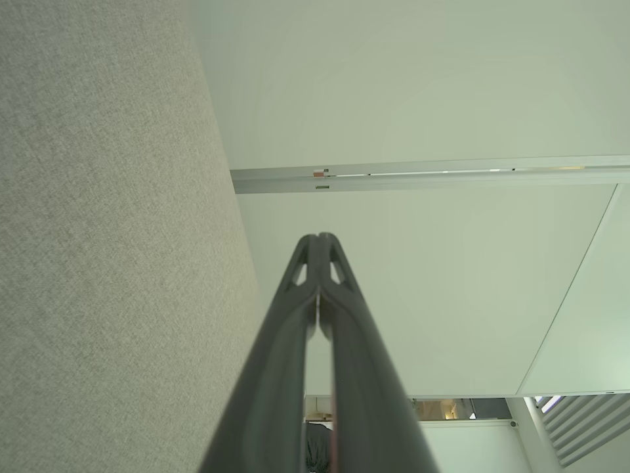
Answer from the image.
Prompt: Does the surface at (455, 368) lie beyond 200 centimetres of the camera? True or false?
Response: False.

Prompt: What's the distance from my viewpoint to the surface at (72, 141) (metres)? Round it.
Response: 0.17 metres.

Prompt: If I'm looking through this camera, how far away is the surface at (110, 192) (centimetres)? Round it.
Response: 20 centimetres.

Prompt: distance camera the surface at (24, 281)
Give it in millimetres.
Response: 145 millimetres.

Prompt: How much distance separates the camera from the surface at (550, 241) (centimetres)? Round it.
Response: 80 centimetres.

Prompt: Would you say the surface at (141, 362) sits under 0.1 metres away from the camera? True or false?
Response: False.

